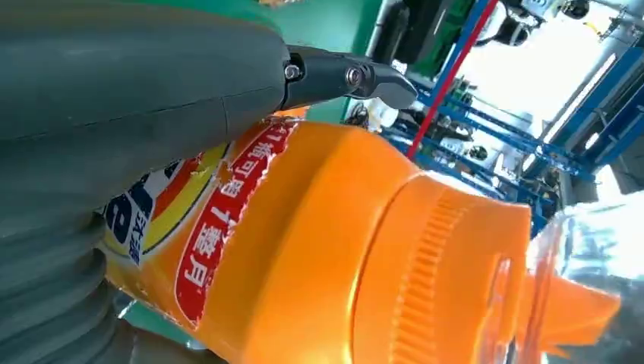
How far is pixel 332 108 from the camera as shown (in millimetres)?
821

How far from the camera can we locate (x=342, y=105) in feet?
2.888

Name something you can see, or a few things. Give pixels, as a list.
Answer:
- bottle (318,250)
